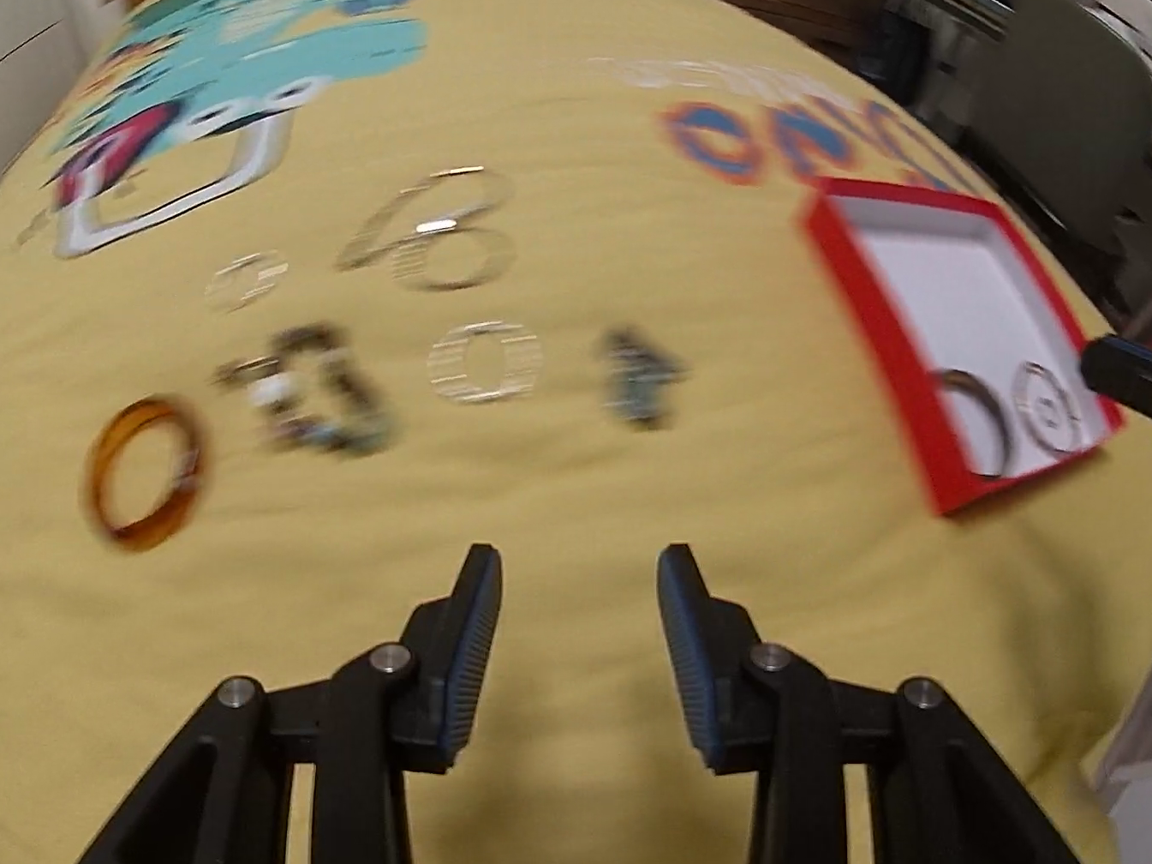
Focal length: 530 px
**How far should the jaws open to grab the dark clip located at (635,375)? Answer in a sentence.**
Width-wise, the dark clip located at (635,375) comes in at 0.032m.

